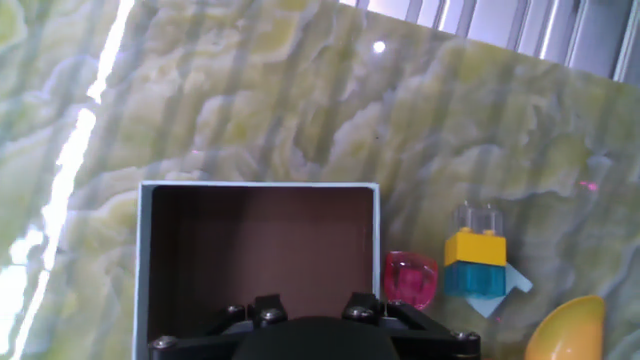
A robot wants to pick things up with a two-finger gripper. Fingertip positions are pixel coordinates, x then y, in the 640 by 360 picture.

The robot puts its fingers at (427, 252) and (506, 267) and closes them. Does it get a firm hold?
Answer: Yes

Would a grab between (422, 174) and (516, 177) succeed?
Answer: No

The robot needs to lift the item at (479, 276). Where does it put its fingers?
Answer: [[463, 308], [468, 185]]

